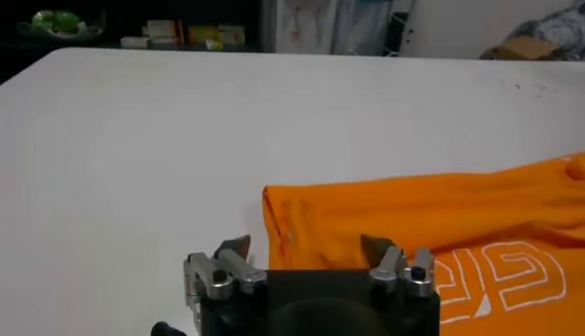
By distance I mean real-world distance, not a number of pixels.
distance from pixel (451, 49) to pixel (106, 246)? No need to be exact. 240 cm.
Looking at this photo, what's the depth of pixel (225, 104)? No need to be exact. 43 cm.
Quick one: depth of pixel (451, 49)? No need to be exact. 208 cm.
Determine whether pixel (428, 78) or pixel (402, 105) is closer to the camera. Pixel (402, 105).
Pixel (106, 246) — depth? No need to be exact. 23 cm.
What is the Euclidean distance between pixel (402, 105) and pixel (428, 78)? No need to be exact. 15 cm.
